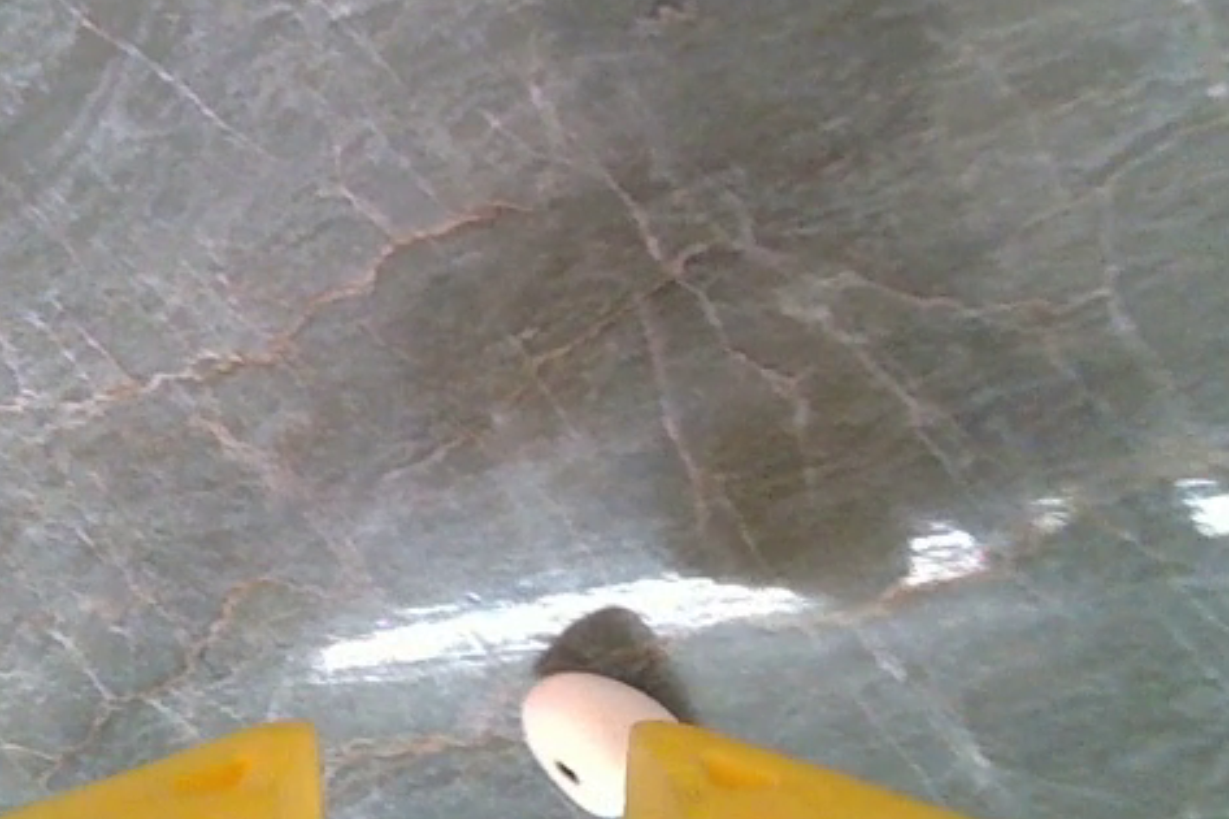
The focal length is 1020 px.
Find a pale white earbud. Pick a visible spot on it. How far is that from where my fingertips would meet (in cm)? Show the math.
Where the fingertips would meet: pixel (474, 769), depth ≈ 9.3 cm
Pale white earbud: pixel (578, 713), depth ≈ 11.3 cm
Ahead = object depth - fingertip depth = 11.3 - 9.3 = 2.0 cm
Right of the fingertips ≈ 1.2 cm
Down from the fingertips ≈ 0.1 cm
Total distance = sqrt(ahead^2 + right^2 + down^2) = sqrt(2.0^2 + 1.2^2 + 0.1^2) = 2.3 cm
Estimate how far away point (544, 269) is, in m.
0.100
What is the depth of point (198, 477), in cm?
12.0
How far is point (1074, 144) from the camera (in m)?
0.084
